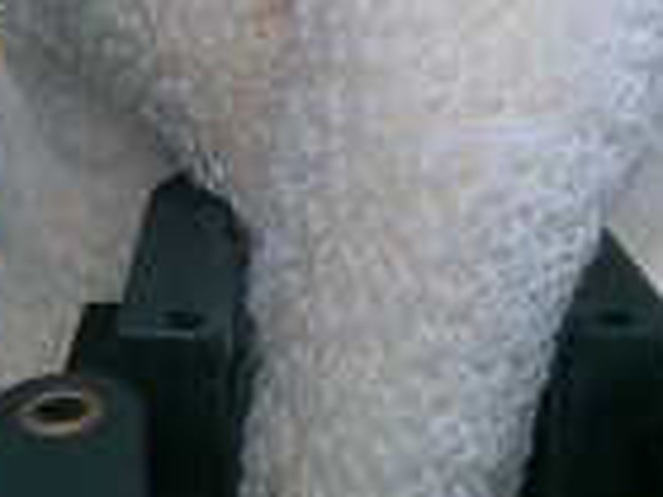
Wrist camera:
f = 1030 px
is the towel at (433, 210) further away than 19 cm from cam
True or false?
false
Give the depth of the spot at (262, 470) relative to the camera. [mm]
~83 mm
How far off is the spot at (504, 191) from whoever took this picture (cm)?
~8.0 cm
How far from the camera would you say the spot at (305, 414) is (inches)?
~3.2 in
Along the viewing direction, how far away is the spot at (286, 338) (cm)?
~8.4 cm
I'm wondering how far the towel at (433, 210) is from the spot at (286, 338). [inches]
~0.6 in
